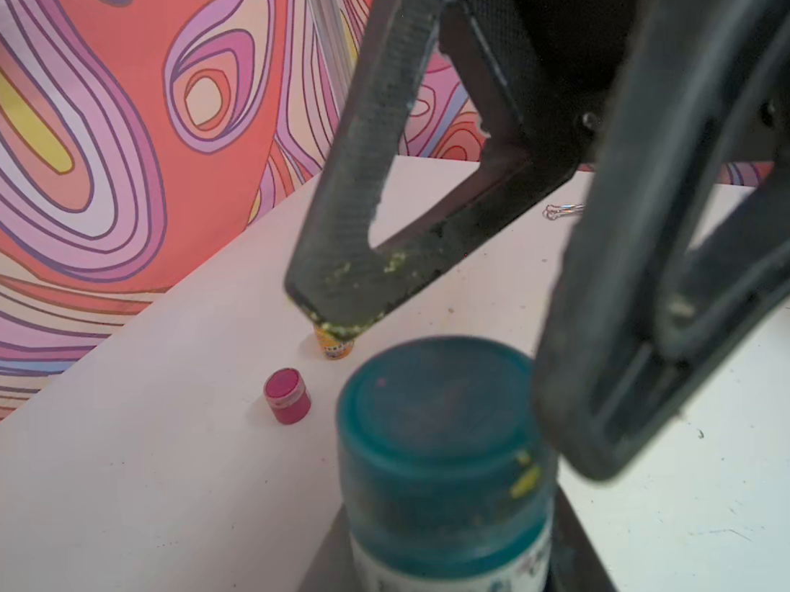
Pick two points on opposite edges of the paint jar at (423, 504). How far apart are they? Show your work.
Physical size ≈ 2.9 cm
Opposite edges: (347, 516), (557, 485)
Size in the image = sqrt((557 - 347)^2 + (516 - 485)^2) = 212 px
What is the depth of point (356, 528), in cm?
6.7
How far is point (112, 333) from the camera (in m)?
0.588
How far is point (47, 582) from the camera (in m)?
0.353
